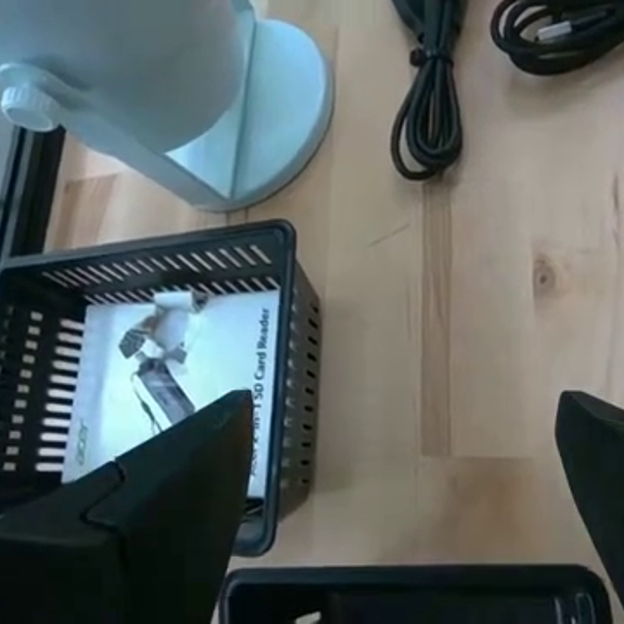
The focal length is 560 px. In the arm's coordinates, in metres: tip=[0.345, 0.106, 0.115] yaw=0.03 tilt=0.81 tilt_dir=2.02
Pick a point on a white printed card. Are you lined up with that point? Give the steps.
White printed card: at (170, 375)
Going straight down, the gripper lands at: (503, 469)
Offset right in the picture: about -0.132 m
Offset up in the picture: about 0.042 m
Picture right, in the arm's axes = (cos(yaw), sin(yaw)) = (cos(0.03), sin(0.03)) = (1.000, 0.030)
Picture up, in the arm's axes = (-sin(yaw), cos(yaw)) = (-0.030, 1.000)
Move = offset right * picture right + offset up * picture up = -0.132 * (1.000, 0.030) + 0.042 * (-0.030, 1.000) = (-0.133, 0.038) m
Target = tip + move = (0.345, 0.106) + (-0.133, 0.038) = (0.212, 0.144) m
Distance to move = sqrt((-0.133)^2 + 0.038^2) = 0.138 m
Lined up (within 0.02 m)? 0.138 >= 0.02, so no
